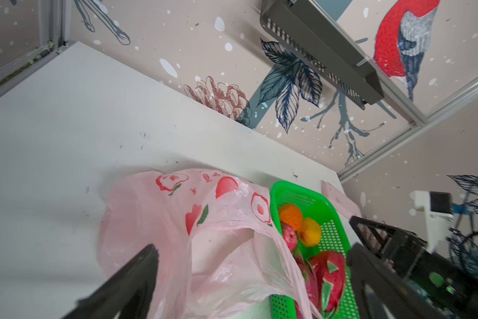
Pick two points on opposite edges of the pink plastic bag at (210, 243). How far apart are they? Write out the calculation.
Real size ~ 30.9 cm
Edges: (98, 244), (285, 243)
Apparent size = sqrt((285 - 98)**2 + (244 - 243)**2) = 187 px
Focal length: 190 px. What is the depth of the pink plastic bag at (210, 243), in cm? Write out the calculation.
Depth = focal length * real size / apparent size = 190 * 30.9 / 187 = 31.4 cm
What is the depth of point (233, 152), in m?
0.638
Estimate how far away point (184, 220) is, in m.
0.286
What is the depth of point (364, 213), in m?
0.895
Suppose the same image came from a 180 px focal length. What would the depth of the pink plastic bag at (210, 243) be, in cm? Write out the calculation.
Depth = focal length * real size / apparent size = 180 * 30.9 / 187 = 29.7 cm
